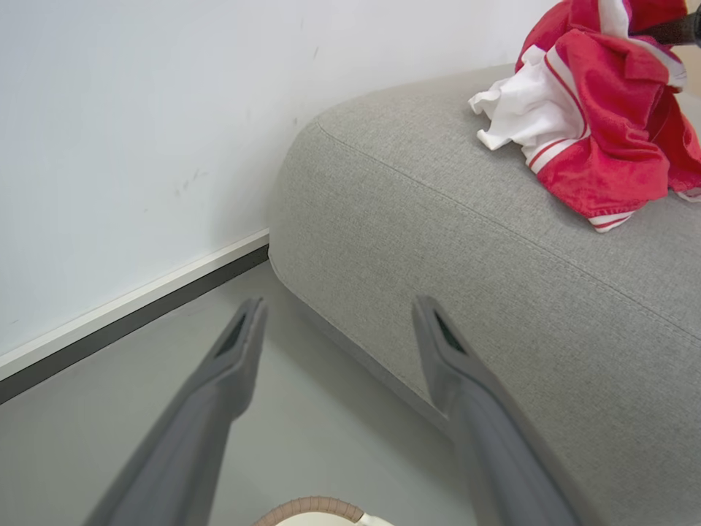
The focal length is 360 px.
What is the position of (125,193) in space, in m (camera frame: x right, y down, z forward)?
(-0.272, -0.084, 0.415)

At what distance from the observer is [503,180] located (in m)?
0.338

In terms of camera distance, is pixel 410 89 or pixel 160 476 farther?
pixel 410 89

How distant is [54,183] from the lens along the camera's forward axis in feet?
1.139

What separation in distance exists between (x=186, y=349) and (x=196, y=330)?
0.124 ft

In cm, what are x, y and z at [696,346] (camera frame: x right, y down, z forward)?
(25.1, 6.1, 25.7)

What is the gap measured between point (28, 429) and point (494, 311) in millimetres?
552

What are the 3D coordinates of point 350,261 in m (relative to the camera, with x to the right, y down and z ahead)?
(-0.001, -0.002, 0.400)

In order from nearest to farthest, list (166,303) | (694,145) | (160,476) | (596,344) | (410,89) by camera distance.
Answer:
(160,476)
(596,344)
(694,145)
(410,89)
(166,303)

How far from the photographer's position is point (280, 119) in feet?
1.801

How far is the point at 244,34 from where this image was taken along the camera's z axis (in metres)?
0.431

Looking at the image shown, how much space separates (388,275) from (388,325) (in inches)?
2.48

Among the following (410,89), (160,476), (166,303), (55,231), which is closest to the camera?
(160,476)

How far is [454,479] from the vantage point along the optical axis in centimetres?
45.6

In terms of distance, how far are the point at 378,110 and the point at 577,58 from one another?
191 millimetres

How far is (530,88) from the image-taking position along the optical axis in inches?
13.46

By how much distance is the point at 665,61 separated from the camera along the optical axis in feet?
0.958

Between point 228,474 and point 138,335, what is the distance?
25.8 centimetres

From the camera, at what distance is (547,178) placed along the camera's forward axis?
0.326 metres

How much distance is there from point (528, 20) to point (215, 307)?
1149mm

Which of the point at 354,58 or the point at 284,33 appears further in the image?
the point at 354,58

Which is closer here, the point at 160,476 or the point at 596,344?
the point at 160,476

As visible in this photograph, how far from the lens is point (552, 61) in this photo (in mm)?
330
